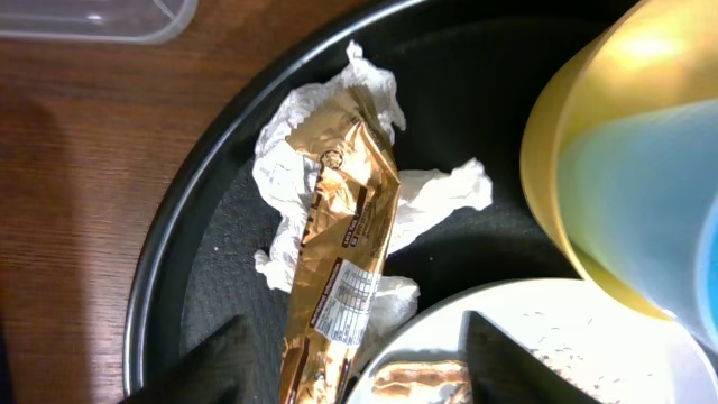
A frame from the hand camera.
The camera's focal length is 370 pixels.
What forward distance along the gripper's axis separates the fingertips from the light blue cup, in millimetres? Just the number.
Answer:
25
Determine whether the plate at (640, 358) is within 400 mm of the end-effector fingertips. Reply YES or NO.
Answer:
YES.
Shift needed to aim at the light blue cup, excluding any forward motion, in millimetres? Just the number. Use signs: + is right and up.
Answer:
[+79, +37]
